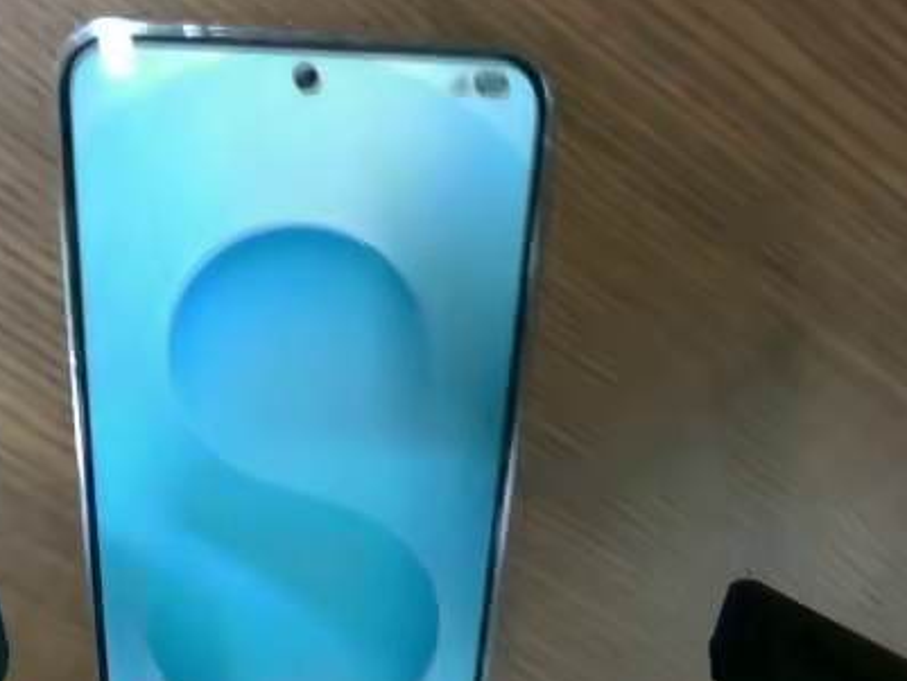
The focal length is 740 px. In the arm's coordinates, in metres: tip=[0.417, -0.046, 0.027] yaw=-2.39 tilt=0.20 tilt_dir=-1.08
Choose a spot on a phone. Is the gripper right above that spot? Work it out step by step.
Phone: at (299, 383)
Spot straight below the gripper: (350, 521)
Gap right in the picture ≈ -0.008 m
Gap up in the picture ≈ 0.024 m
Picture right, in the arm's axes = (cos(yaw), sin(yaw)) = (cos(-2.39), sin(-2.39)) = (-0.731, -0.683)
Picture up, in the arm's axes = (-sin(yaw), cos(yaw)) = (0.683, -0.731)
Move = gap right · picture right + gap up · picture up = -0.008 · (-0.731, -0.683) + 0.024 · (0.683, -0.731) = (0.022, -0.012) m
New position = tip + move = (0.417, -0.046) + (0.022, -0.012) = (0.439, -0.058) m
Distance to move = √(0.022² + (-0.012)²) = 0.025 m
Lined up (within 0.02 m)? 0.025 ≥ 0.02, so no
